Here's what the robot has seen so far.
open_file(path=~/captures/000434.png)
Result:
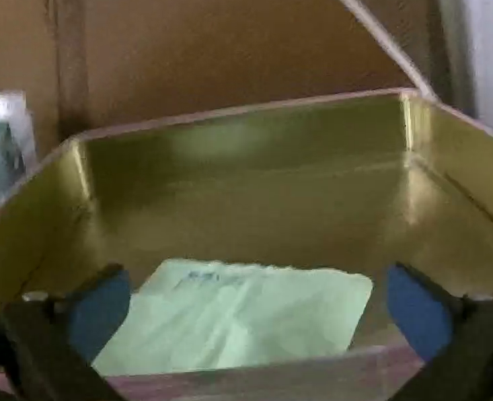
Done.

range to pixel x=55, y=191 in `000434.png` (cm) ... 37
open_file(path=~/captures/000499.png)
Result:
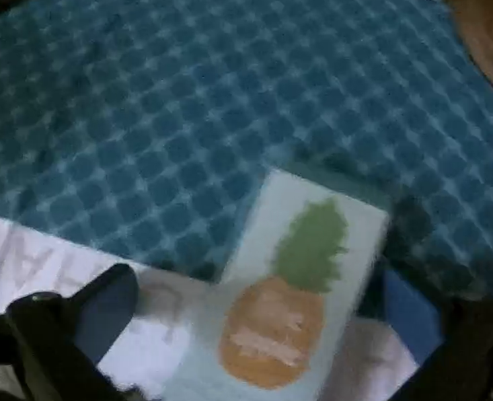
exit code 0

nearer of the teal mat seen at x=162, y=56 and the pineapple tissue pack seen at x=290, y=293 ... pineapple tissue pack
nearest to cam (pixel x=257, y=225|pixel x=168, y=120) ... pixel x=257, y=225
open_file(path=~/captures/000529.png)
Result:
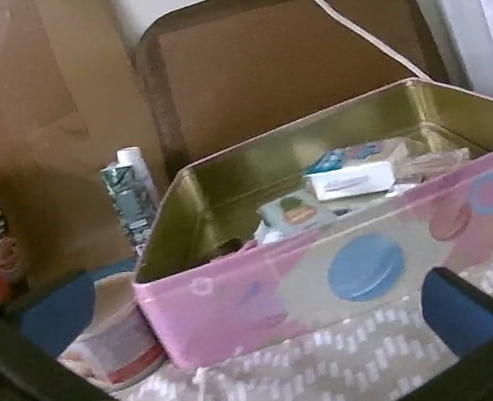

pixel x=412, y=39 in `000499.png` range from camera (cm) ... 18
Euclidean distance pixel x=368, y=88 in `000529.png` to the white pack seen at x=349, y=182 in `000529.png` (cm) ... 17
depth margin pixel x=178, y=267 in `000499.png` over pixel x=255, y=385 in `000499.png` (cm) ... 2
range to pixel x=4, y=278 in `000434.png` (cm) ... 26
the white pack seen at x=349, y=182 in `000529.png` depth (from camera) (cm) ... 46
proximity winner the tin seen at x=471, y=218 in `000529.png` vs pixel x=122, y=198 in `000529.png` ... tin seen at x=471, y=218 in `000529.png`
